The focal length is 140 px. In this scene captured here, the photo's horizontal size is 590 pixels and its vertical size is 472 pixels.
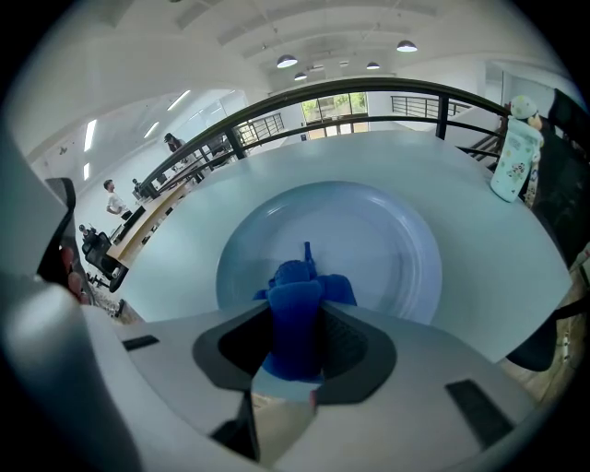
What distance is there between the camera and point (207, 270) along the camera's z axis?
0.20 metres

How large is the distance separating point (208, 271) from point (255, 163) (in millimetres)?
515

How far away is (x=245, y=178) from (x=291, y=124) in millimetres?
7514

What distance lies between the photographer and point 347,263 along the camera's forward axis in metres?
0.15

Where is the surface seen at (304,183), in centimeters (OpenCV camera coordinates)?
(2.3, -10.6, 31.4)

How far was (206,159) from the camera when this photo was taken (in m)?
2.27

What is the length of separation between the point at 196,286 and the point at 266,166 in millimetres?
449

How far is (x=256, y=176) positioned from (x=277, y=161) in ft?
0.38

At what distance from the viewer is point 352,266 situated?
0.15 metres

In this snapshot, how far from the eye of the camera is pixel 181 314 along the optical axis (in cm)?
15.5

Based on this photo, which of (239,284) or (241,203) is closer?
(239,284)

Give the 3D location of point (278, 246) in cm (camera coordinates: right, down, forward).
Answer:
(-2.3, 2.6, 19.3)

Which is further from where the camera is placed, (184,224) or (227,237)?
(184,224)

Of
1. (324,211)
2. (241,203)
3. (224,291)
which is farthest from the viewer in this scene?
(241,203)

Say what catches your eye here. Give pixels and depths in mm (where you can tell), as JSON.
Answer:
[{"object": "pale blue plate", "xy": [369, 244], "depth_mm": 156}, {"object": "small patterned bottle", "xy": [515, 159]}, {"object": "bunched blue cloth", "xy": [297, 309], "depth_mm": 82}, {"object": "black railing", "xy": [304, 97]}]

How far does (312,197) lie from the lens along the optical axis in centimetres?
22.6

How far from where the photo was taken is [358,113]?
485.9cm

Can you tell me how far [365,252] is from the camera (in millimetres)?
151
